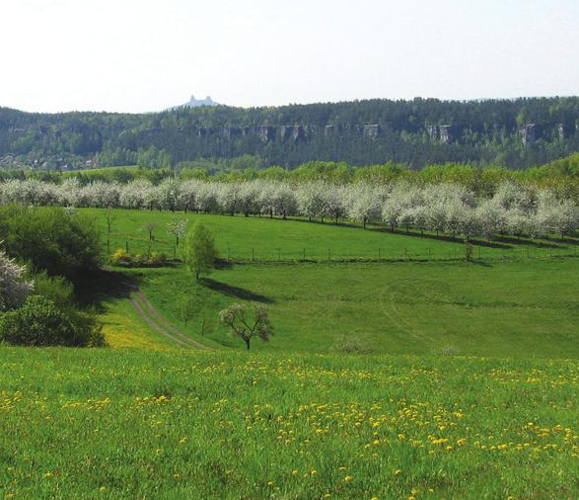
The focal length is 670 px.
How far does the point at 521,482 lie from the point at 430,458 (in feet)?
5.36

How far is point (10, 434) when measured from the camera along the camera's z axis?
1359 cm

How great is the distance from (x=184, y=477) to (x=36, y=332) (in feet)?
86.2

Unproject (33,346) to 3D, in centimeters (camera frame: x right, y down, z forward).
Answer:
(-1180, 443, 3044)

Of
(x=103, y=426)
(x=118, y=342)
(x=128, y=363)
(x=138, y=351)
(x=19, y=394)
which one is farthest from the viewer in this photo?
(x=118, y=342)

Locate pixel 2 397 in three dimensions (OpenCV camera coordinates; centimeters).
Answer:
(-736, 378, 1696)

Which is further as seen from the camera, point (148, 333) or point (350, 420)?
point (148, 333)

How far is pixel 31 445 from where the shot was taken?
42.6 ft

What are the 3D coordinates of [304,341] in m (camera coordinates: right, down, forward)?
(1.57, 10.14, 75.35)

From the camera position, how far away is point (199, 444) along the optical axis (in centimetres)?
1300

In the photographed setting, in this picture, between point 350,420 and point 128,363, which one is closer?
point 350,420

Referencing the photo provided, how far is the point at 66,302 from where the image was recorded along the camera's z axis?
2428 inches

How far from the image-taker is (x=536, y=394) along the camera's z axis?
1840cm

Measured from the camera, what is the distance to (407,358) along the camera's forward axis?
2564 cm

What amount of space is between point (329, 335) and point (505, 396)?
59.6 meters

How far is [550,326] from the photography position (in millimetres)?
81813

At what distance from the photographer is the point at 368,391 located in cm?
1792

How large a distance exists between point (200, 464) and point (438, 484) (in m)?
4.11

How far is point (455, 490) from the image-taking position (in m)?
11.2

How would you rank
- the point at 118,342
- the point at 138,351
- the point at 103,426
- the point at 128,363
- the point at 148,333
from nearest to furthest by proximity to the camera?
the point at 103,426
the point at 128,363
the point at 138,351
the point at 118,342
the point at 148,333

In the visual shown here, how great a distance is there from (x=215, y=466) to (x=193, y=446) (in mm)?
1064

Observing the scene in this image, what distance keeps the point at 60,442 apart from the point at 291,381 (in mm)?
7494
